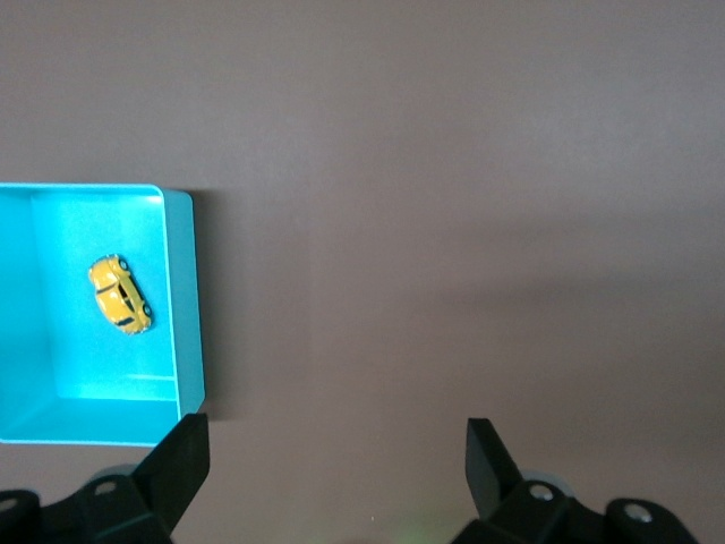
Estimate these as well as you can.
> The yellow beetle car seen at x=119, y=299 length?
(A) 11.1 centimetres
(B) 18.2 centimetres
A
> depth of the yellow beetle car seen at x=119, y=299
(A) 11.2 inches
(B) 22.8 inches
B
